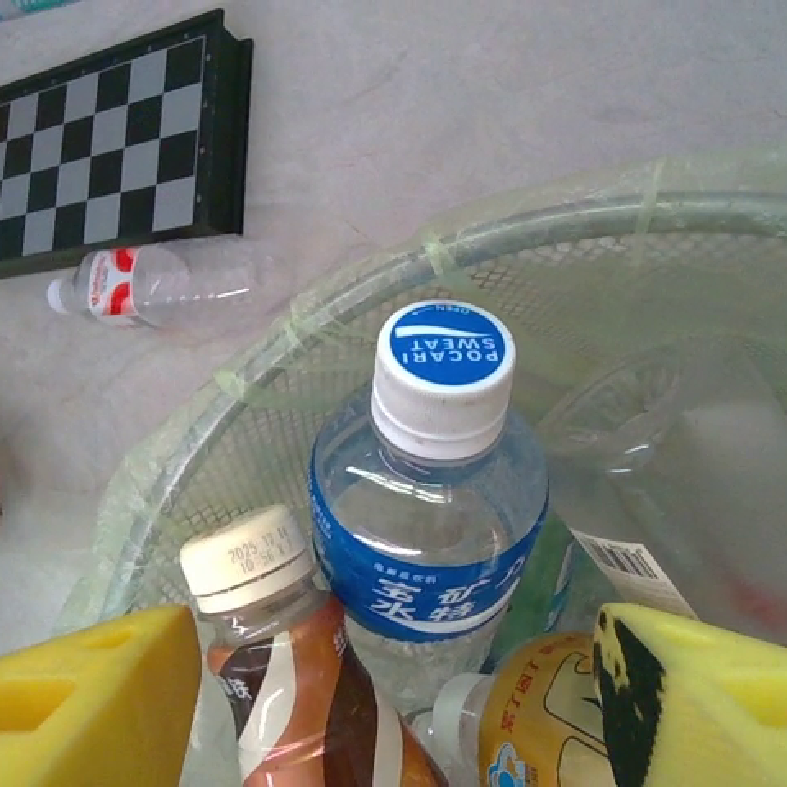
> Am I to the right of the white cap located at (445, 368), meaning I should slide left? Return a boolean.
false
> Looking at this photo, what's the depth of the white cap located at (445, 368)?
0.133 m
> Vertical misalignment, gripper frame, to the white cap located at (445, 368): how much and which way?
up: 0.019 m
